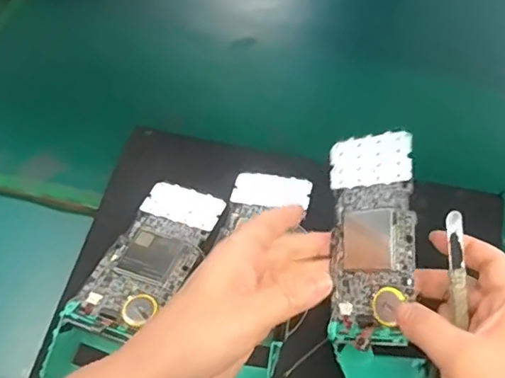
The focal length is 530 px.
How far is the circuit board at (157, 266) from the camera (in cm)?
42.0
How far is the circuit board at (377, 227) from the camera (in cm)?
36.0
